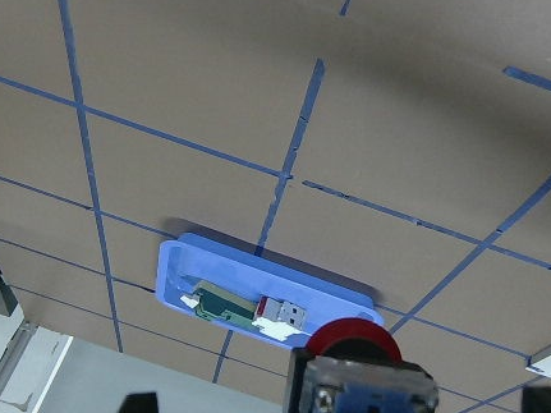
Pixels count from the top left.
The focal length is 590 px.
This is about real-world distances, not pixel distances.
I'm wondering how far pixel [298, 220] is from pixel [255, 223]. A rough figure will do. I get 64 mm.
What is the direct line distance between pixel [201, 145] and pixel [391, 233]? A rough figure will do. Looks like 243 mm.
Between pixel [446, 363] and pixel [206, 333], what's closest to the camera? Pixel [446, 363] is in front.
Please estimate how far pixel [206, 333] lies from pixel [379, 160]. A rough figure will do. roughly 699 mm
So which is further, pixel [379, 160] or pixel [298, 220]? Pixel [298, 220] is deeper.
